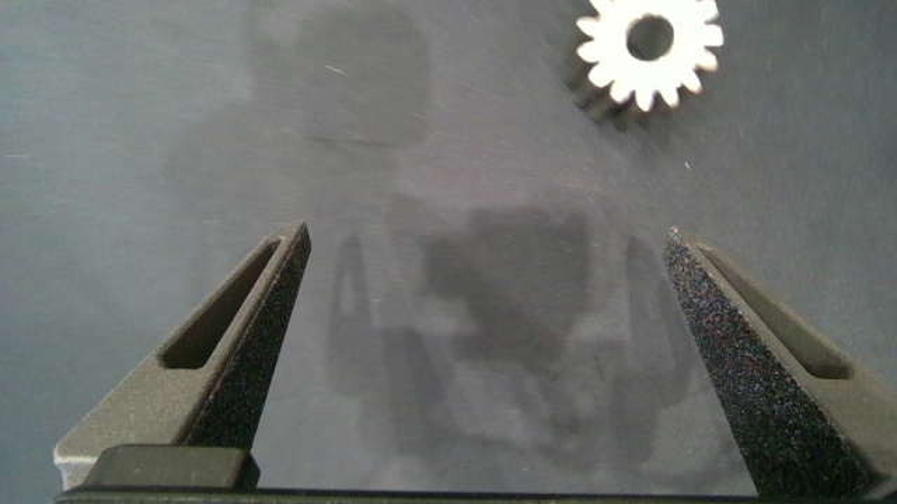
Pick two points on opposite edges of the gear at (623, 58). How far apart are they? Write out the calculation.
Real span ~ 4.4 cm
Opposite edges: (573, 58), (715, 58)
Apparent span = 715 - 573 = 142 px
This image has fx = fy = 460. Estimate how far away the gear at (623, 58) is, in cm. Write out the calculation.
Depth = focal length * real span / apparent span = 460 * 4.4 / 142 = 14.3 cm
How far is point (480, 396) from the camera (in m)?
0.172
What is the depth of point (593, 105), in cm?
16.6
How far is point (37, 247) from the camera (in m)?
0.177
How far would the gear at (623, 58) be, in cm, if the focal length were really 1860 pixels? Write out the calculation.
Depth = focal length * real span / apparent span = 1860 * 4.4 / 142 = 57.6 cm
